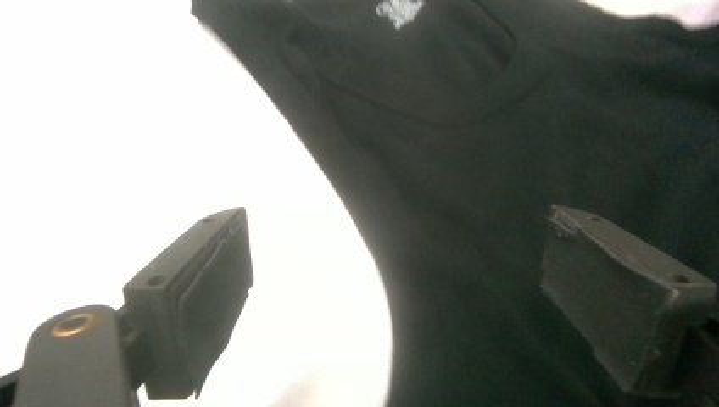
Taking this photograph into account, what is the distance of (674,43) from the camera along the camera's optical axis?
8.73 inches

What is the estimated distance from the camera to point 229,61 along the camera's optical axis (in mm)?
203

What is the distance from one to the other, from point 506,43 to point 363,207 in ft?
0.43

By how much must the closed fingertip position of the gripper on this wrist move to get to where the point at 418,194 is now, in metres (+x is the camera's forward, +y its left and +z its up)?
(0.055, -0.017, 0.012)

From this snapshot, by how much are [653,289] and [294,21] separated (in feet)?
0.70

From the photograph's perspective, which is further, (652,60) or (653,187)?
(652,60)

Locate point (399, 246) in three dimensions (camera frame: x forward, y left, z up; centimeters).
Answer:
(16.0, -1.7, -1.9)

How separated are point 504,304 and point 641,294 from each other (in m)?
0.08

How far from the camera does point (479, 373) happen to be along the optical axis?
134mm

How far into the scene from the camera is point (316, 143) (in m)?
0.18

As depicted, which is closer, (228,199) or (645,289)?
(645,289)

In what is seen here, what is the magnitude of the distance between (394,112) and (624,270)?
13.3 cm

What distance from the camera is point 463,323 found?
14.2 cm

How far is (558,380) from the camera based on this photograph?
0.429 ft

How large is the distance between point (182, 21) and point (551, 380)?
0.855ft

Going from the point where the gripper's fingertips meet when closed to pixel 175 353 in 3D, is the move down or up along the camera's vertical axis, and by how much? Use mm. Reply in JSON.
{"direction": "down", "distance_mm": 19}

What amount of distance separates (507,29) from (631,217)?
0.407 feet

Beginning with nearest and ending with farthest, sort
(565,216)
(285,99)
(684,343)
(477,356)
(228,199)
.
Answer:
(684,343), (565,216), (477,356), (228,199), (285,99)

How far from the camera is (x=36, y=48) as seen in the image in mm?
201

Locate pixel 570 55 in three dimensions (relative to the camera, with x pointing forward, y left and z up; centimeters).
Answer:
(21.2, -12.2, 8.6)

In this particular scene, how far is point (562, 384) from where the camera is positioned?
0.13 meters

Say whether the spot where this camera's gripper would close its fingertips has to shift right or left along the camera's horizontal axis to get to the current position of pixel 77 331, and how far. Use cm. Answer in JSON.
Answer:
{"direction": "left", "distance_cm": 5.5}

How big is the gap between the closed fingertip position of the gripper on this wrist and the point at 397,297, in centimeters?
4.8

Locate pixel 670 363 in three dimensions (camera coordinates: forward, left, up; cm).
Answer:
(6.1, -5.2, -2.7)

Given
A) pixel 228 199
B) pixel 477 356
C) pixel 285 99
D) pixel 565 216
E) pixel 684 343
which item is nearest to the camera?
pixel 684 343

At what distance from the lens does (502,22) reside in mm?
218
